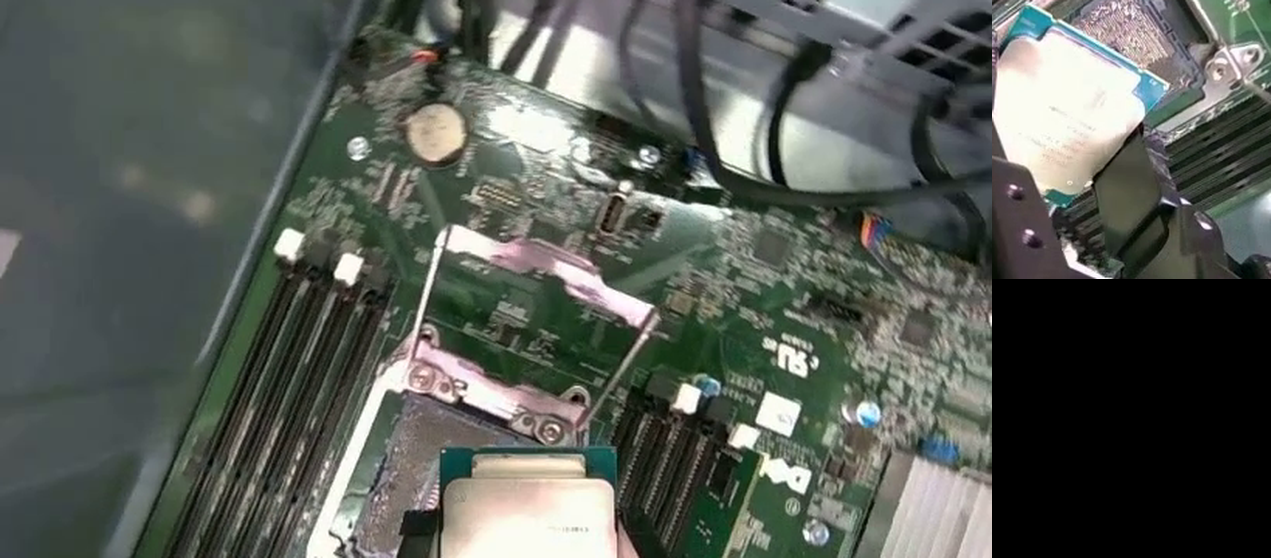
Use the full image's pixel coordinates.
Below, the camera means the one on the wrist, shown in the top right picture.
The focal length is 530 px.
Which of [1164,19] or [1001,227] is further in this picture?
[1164,19]

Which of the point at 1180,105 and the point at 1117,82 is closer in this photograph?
the point at 1117,82

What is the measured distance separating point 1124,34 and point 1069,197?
6.5 cm

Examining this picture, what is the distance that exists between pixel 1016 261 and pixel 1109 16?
134mm

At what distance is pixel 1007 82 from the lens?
0.449 feet

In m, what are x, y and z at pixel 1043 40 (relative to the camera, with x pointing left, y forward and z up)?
(0.022, 0.134, 0.025)

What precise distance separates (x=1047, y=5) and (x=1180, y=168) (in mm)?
89

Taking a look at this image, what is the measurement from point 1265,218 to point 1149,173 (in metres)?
0.117

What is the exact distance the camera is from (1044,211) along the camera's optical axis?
84mm

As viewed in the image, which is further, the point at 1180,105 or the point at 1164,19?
the point at 1180,105

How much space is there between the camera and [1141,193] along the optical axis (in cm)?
13.8

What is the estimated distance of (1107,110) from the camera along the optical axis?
0.481 ft

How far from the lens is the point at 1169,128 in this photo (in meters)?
0.222

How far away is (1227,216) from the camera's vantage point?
0.250 m

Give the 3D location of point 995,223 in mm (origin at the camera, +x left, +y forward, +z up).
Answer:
(19, 74, -12)

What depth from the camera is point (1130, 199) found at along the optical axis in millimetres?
141

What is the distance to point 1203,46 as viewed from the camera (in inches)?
7.97
